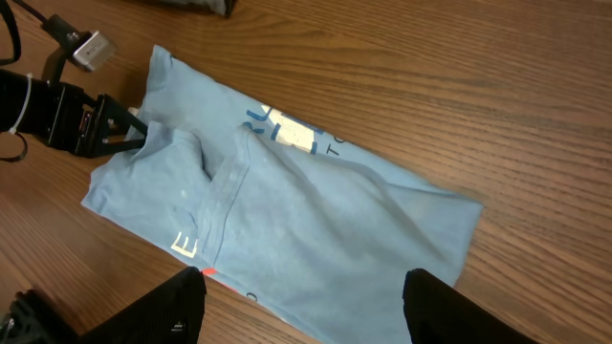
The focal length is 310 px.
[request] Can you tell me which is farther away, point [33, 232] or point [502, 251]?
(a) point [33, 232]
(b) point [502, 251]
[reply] (a) point [33, 232]
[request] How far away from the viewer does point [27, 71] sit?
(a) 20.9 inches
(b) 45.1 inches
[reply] (a) 20.9 inches
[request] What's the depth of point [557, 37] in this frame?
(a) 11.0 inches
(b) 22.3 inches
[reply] (a) 11.0 inches
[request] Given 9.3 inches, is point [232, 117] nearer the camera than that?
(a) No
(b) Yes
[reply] (a) No
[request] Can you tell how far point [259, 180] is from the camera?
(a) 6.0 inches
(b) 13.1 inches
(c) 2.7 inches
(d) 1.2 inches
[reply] (b) 13.1 inches
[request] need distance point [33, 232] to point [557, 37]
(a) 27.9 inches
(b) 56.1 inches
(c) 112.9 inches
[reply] (a) 27.9 inches
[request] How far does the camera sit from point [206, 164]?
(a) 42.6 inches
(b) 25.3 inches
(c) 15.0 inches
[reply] (c) 15.0 inches
